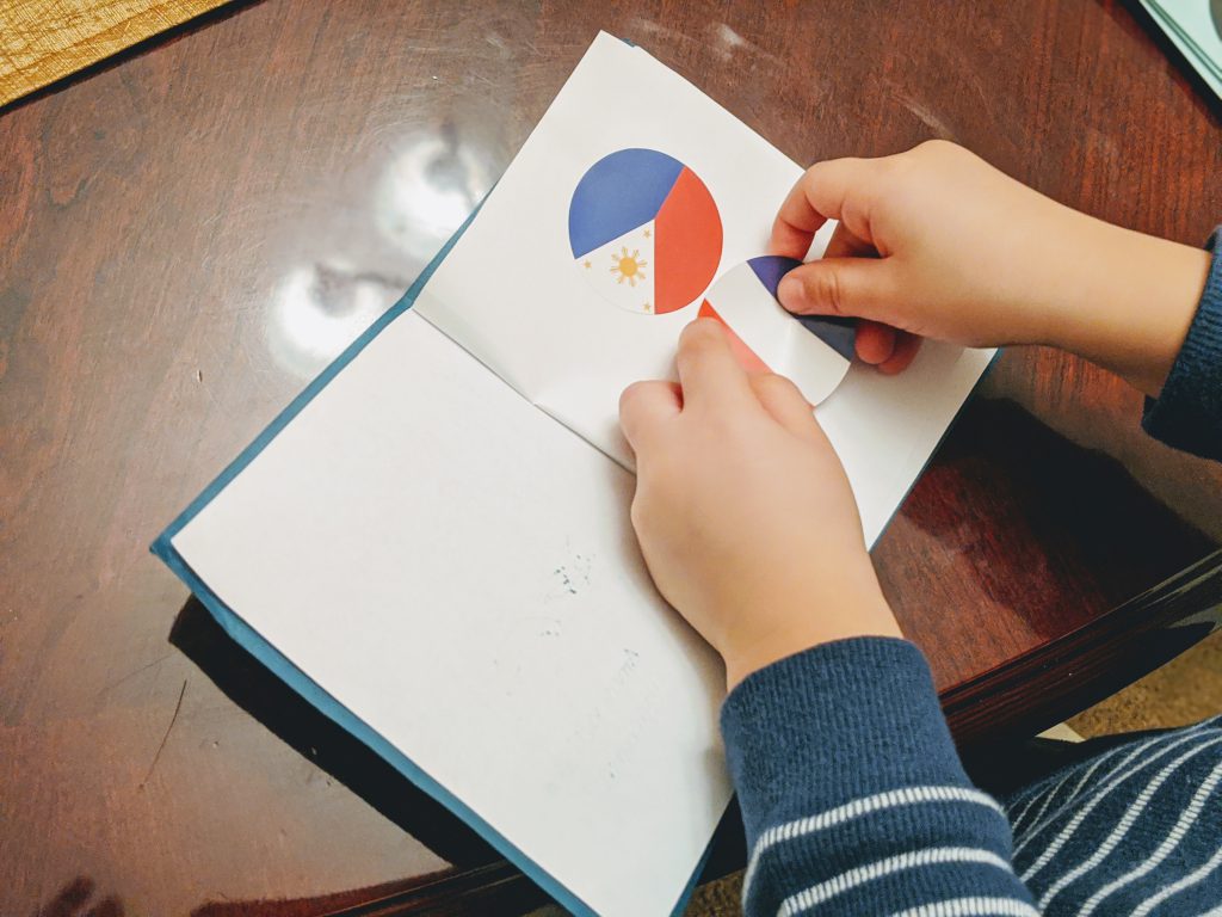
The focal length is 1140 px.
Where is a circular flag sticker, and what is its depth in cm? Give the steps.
Position in the image: (645, 232)
Edges: (608, 155), (682, 307)
Size in the image = √((682 - 608)² + (307 - 155)²) = 169 px
Actual size ≈ 4.7 cm
Depth = focal length · actual size / size in the image = 1140 · 4.7 / 169 = 31.7 cm
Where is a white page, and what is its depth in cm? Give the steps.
Position in the image: (622, 346)
Edges: (500, 185), (934, 444)
Size in the image = √((934 - 500)² + (444 - 185)²) = 505 px
Actual size ≈ 13.9 cm
Depth = focal length · actual size / size in the image = 1140 · 13.9 / 505 = 31.4 cm
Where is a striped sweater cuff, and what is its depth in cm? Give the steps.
Position in the image: (835, 730)
Edges: (728, 759), (936, 703)
Size in the image = √((936 - 728)² + (759 - 703)²) = 215 px
Actual size ≈ 5.1 cm
Depth = focal length · actual size / size in the image = 1140 · 5.1 / 215 = 27.0 cm
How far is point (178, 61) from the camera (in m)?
0.316
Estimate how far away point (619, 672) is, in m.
0.286
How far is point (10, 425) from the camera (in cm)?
29.0
